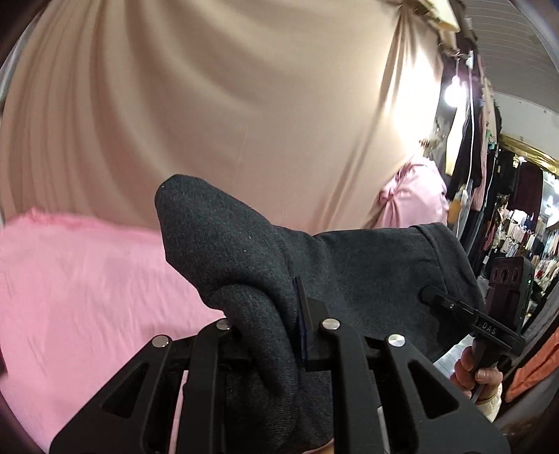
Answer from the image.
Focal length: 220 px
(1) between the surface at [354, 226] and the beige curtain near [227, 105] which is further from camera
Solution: surface at [354, 226]
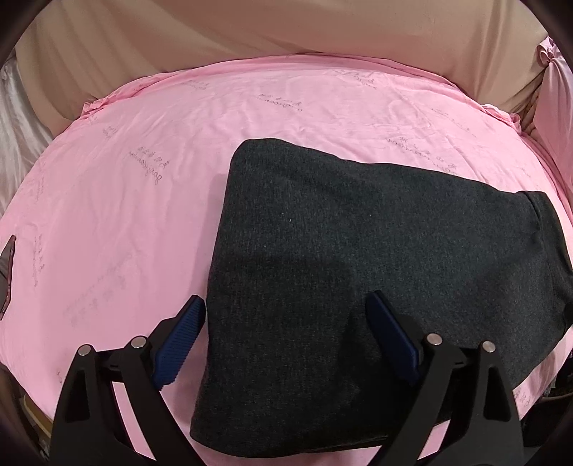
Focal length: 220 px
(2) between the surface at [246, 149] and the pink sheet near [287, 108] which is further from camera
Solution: pink sheet near [287, 108]
